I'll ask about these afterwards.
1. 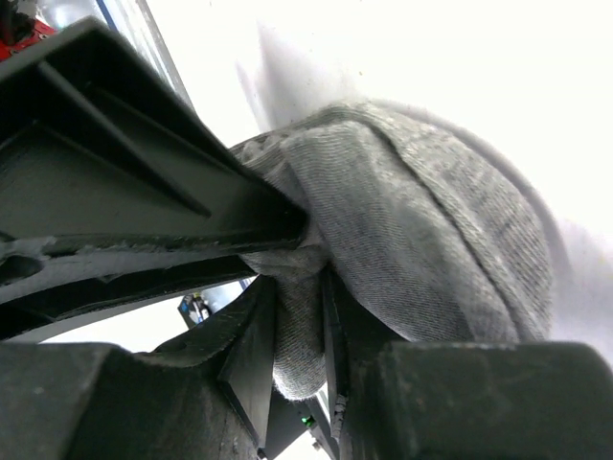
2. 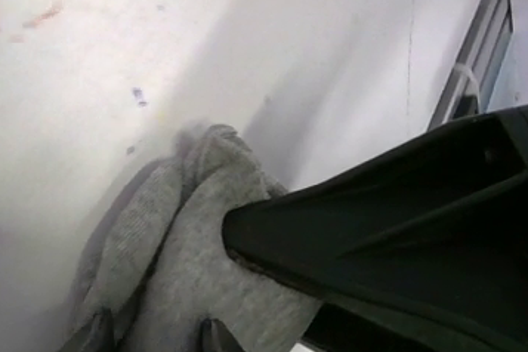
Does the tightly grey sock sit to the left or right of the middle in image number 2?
Left
